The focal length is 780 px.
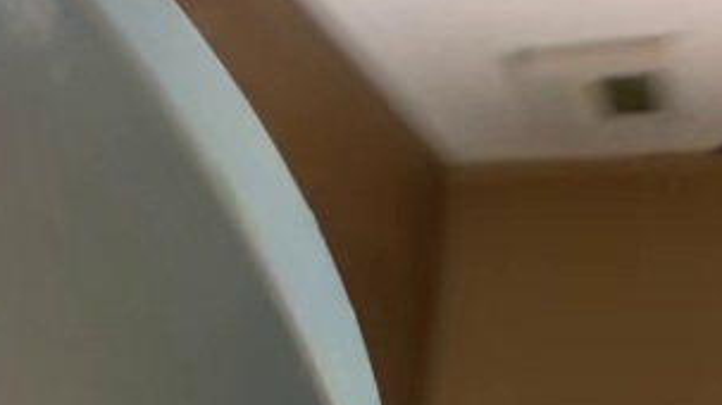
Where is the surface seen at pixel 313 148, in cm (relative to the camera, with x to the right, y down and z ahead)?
(-3.7, -4.2, 60.9)

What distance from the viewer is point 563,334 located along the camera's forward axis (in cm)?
80.8

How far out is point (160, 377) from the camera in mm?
117

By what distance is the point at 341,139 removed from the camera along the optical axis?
2.135 ft

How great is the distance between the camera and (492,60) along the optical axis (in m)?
0.676

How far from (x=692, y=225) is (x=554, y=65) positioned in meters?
0.257

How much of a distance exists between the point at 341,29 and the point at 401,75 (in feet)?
0.298

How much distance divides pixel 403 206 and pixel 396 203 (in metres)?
0.019

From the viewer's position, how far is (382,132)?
72.4cm

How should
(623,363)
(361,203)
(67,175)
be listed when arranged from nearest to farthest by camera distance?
(67,175)
(361,203)
(623,363)

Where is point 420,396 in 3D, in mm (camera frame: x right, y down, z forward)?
(62, 200, 789)

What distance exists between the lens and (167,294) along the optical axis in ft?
0.356

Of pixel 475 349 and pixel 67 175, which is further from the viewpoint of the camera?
pixel 475 349

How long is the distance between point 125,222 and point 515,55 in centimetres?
59.3

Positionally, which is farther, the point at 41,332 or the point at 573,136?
the point at 573,136

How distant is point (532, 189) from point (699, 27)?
318mm

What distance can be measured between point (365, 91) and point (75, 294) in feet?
1.943

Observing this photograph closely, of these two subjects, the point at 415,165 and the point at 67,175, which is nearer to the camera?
the point at 67,175

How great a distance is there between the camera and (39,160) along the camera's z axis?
0.352ft

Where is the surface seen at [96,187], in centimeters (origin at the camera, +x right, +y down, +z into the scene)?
(-3.6, -0.2, 10.5)

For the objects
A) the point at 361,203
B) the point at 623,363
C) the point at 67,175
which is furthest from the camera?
the point at 623,363

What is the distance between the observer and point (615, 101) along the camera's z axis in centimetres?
72.1

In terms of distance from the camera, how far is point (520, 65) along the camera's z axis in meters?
0.679
